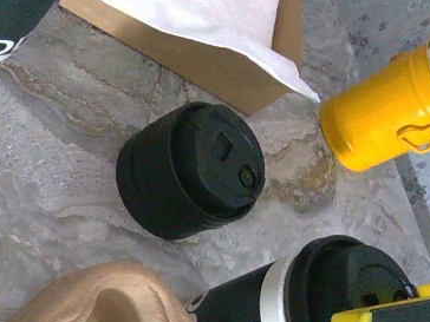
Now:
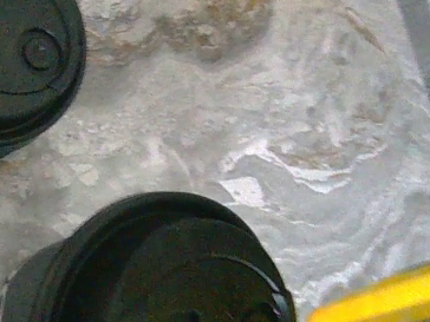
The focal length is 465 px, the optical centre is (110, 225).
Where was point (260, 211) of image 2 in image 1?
hidden
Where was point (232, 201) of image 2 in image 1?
hidden
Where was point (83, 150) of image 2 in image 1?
[228, 246]
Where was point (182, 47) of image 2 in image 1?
[284, 199]
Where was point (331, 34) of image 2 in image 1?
[370, 214]
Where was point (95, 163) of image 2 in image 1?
[234, 256]
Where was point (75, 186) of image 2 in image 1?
[222, 267]
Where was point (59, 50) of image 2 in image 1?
[254, 179]
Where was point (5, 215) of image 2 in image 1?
[183, 273]
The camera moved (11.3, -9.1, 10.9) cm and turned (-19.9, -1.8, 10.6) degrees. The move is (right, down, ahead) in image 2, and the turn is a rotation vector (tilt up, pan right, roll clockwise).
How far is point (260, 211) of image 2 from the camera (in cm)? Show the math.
In image 1: hidden, so can't triangulate
Depth by eye ~ 30.3 cm
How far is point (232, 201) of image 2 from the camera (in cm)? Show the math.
In image 1: hidden, so can't triangulate
Depth by eye ~ 29.3 cm
